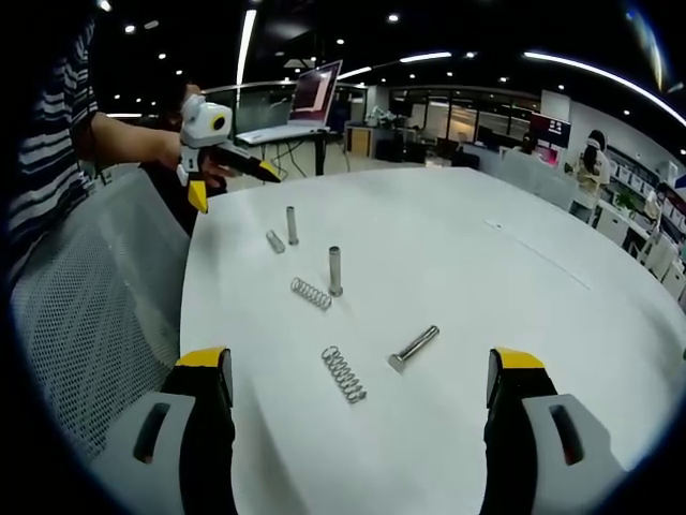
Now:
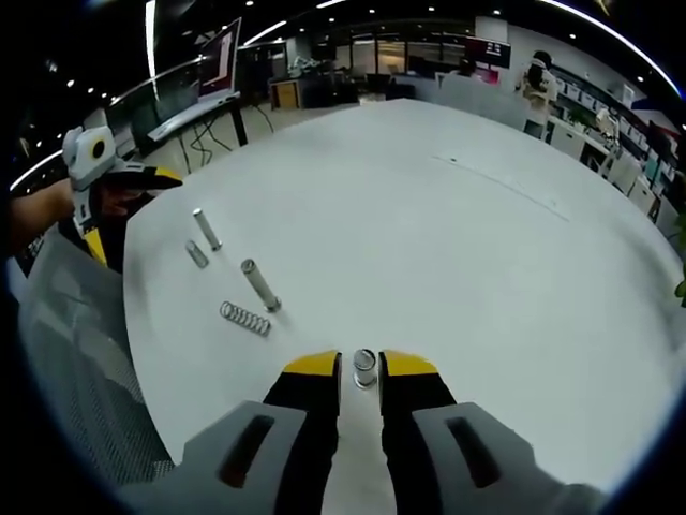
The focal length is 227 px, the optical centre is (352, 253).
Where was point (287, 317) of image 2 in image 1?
[346, 302]
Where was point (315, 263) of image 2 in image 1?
[376, 273]
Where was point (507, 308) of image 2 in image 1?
[519, 338]
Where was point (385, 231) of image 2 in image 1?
[434, 265]
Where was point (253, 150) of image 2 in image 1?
[332, 180]
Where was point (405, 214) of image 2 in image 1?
[452, 257]
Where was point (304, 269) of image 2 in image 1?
[366, 275]
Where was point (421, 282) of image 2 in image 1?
[455, 304]
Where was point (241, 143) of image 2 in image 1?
[317, 173]
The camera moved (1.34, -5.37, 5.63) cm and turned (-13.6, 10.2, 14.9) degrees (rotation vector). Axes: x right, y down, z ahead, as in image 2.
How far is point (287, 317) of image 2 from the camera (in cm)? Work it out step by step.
Same point in image 1: (346, 302)
Lens distortion: small
Corrected for the turn = (346, 302) rotated by (13.6, -10.2, -14.9) degrees = (312, 253)
Disparity in y = 253 - 317 = -64 px
Pixels from centre = 253 - 253 = 0 px
Depth = (focal length * move down - pixels from centre * move ahead) / disparity = (227 * (-5.37) - 0 * 5.63) / (-64) = (-1218.99 - 0) / (-64) = -1218.99 / (-64) = 19.0 cm
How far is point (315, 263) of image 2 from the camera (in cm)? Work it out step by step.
Same point in image 1: (376, 273)
Lens distortion: small
Corrected for the turn = (376, 273) rotated by (13.6, -10.2, -14.9) degrees = (333, 218)
Disparity in y = 218 - 263 = -45 px
Pixels from centre = 218 - 253 = -35 px
Depth = (focal length * move down - pixels from centre * move ahead) / disparity = (227 * (-5.37) - (-35) * 5.63) / (-45) = (-1218.99 - (-197.05)) / (-45) = -1021.94 / (-45) = 22.7 cm
